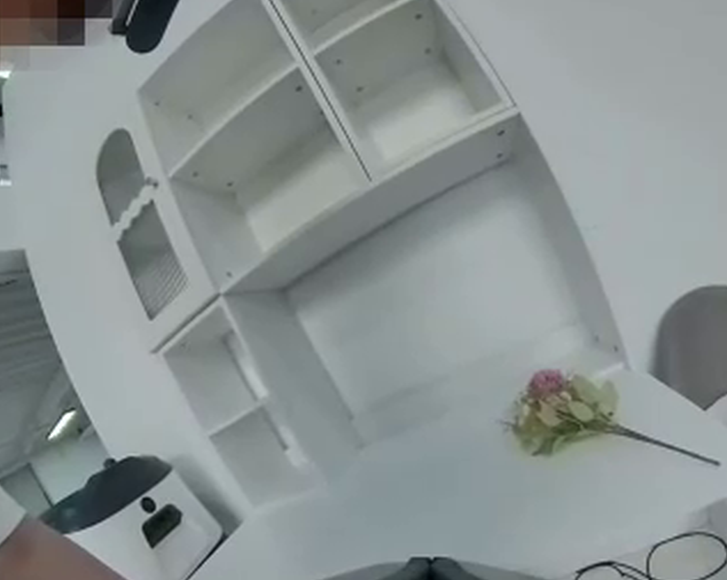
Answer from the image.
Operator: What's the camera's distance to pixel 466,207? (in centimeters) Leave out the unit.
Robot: 82.9
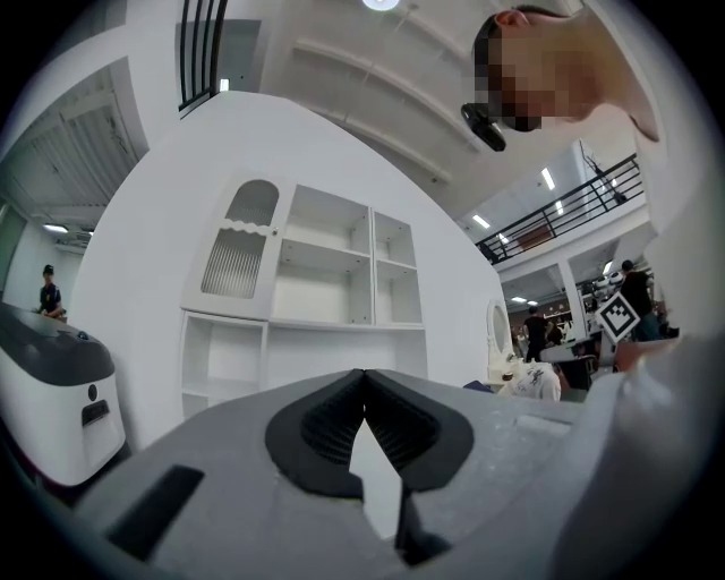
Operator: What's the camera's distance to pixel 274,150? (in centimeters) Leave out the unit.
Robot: 99.7
